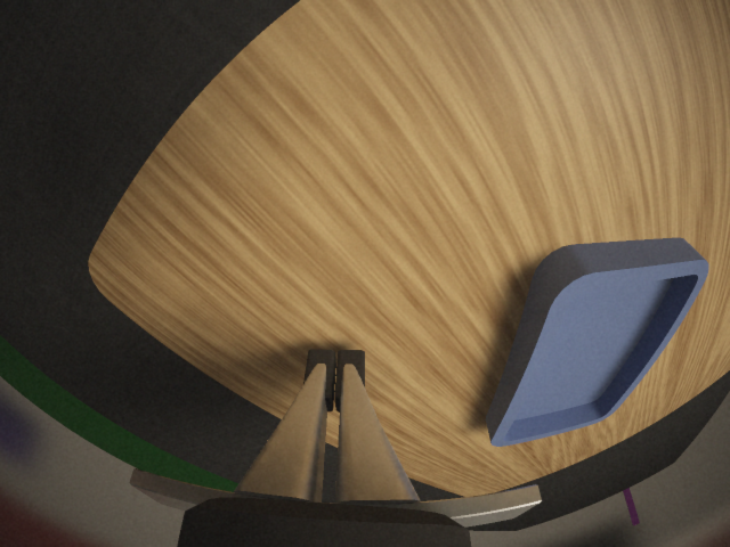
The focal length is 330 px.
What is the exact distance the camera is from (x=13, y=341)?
14.9 centimetres

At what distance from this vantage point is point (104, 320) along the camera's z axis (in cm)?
12.5

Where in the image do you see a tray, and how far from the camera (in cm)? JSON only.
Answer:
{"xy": [591, 333], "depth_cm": 12.5}

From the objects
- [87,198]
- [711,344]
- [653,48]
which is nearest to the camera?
[653,48]

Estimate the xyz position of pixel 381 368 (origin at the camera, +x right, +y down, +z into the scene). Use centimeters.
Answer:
(0.7, 4.2, 14.0)

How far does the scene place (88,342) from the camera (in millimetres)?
138

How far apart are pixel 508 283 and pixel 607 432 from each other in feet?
0.837

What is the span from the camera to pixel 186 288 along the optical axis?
0.112 meters

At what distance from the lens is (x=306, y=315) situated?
0.119 meters

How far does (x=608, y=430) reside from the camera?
220 mm

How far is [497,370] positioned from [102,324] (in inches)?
7.77

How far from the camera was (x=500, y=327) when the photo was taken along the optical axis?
12.4cm

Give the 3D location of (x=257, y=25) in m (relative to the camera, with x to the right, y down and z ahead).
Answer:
(-0.026, -0.060, 0.061)

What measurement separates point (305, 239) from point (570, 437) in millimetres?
268

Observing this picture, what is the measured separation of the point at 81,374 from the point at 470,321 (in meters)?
0.248

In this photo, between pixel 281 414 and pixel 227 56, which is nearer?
pixel 227 56

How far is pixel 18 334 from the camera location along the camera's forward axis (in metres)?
0.142

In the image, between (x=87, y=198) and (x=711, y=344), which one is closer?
(x=87, y=198)
